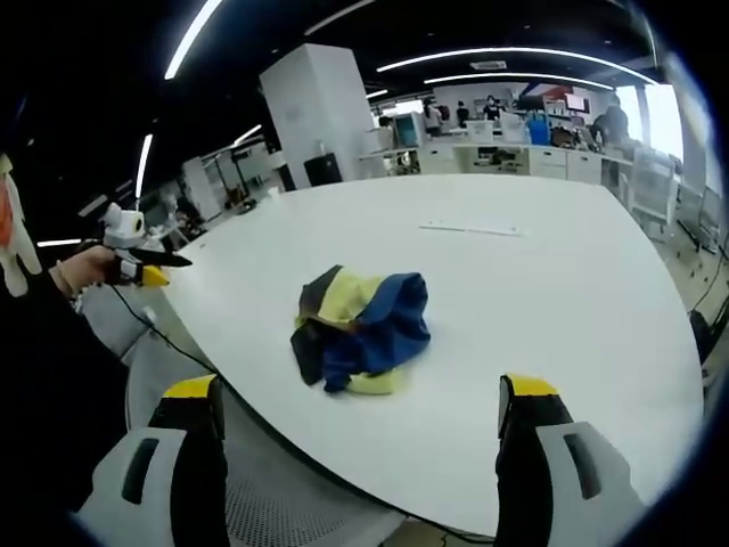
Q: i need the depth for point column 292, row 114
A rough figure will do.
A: 272 cm
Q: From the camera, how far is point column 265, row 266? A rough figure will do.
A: 70 cm
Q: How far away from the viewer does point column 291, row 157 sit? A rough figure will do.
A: 320 cm
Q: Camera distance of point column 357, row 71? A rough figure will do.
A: 269 cm
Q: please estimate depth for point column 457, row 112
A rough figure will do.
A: 501 cm
